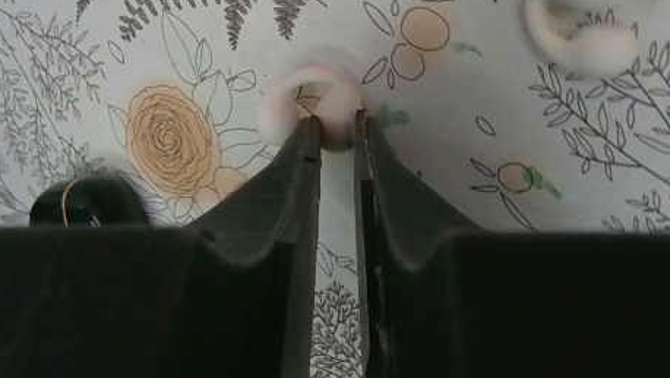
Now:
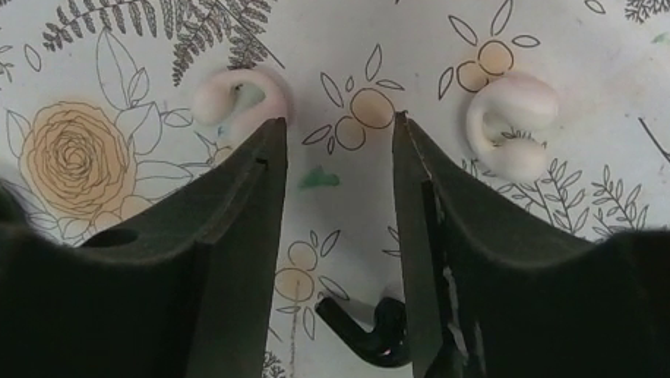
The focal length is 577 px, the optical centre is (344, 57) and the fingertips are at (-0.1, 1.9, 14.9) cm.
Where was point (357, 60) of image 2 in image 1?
out of view
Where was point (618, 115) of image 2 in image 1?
out of view
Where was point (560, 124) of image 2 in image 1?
out of view
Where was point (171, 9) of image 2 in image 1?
out of view
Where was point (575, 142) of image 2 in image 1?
out of view
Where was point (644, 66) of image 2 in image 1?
out of view
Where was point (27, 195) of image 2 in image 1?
[138, 181]
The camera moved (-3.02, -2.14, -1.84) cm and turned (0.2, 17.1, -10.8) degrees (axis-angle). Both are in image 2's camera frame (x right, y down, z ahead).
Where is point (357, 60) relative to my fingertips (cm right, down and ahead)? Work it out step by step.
Match in image 1: out of view, so can't triangulate
Depth: about 16.2 cm
Right of the camera = (x - centre x) * depth / focal length = (357 - 344) * 16.2 / 577 = 0.4 cm
Down from the camera = (y - centre y) * depth / focal length = (60 - 57) * 16.2 / 577 = 0.1 cm
From the fingertips = (right, down, depth) - fingertips = (0.4, 0.1, 16.2) - (-0.1, 1.9, 14.9) = (0.5, -1.8, 1.3) cm
Between the fingers? no
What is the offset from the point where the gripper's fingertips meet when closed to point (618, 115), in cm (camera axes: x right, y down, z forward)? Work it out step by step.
Match in image 1: out of view, so can't triangulate
Depth: about 15.1 cm
Right of the camera = (x - centre x) * depth / focal length = (618 - 344) * 15.1 / 577 = 7.2 cm
Down from the camera = (y - centre y) * depth / focal length = (115 - 57) * 15.1 / 577 = 1.5 cm
From the fingertips = (right, down, depth) - fingertips = (7.2, 1.5, 15.1) - (-0.1, 1.9, 14.9) = (7.3, -0.4, 0.2) cm
Between the fingers? no
